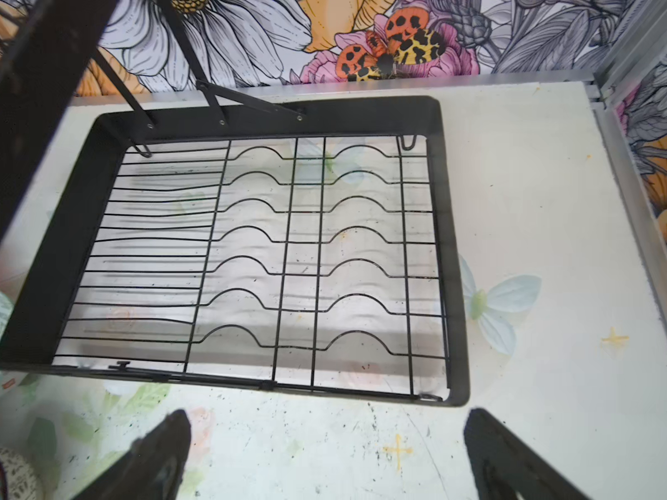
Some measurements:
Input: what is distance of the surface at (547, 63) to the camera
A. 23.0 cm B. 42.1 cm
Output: B. 42.1 cm
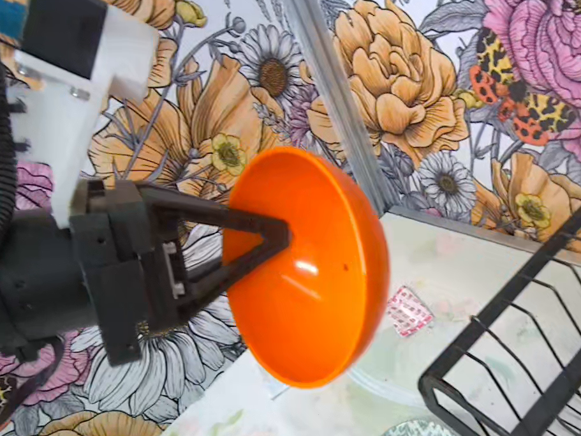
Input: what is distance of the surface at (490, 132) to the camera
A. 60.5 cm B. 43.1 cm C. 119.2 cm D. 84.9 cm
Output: A. 60.5 cm
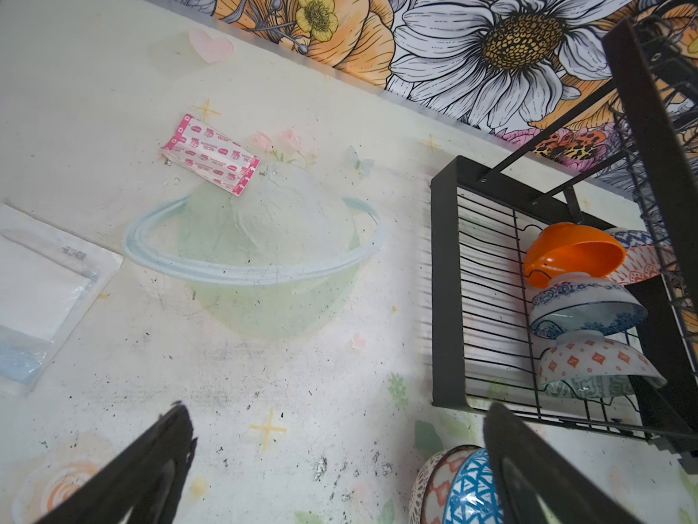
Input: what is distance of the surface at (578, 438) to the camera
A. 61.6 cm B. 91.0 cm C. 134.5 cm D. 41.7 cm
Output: D. 41.7 cm
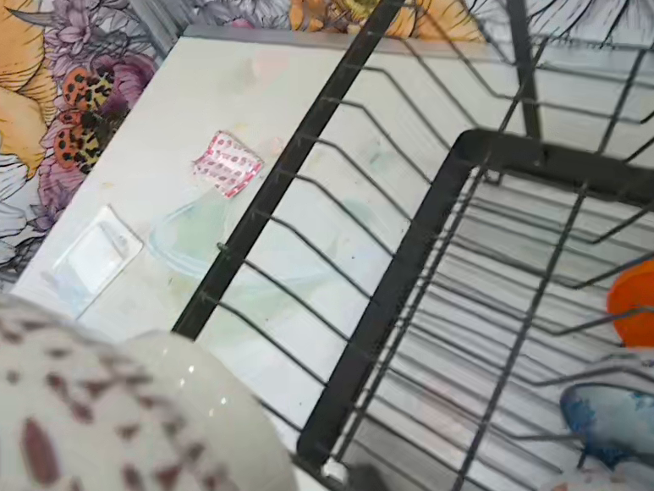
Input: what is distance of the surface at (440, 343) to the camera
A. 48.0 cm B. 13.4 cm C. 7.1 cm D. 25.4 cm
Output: A. 48.0 cm
